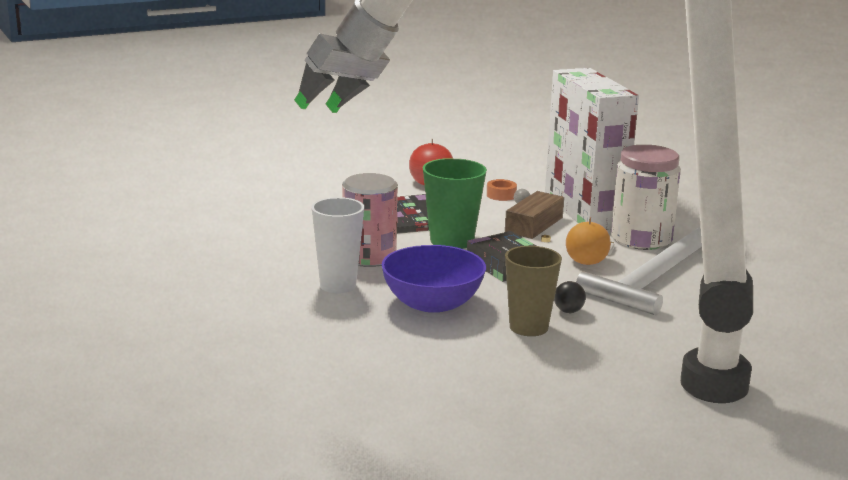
Does the hammer located at [641, 277] sit beyond the 4 m mark from the camera? Return a boolean.
false
Any idea how far the can located at [375, 214] is from the jar located at [646, 196] (m)?
0.38 m
The block located at [534, 214] — depth (m)?
1.68 m
How far do you reckon pixel [407, 186] is from pixel [225, 355] (m)?
0.60 m
So how far away from us is the jar located at [646, 196] in this picture (m)?
1.63 m
So is the can located at [375, 214] further from the camera than 0.9 m, would you say? Return a boolean.
true
By how much does the camera's distance to pixel [143, 118] exceed its distance to pixel [324, 253] (m)?
0.69 m
Can you estimate how far the hammer located at [641, 277] is from the block located at [534, 214] (m)?
0.22 m
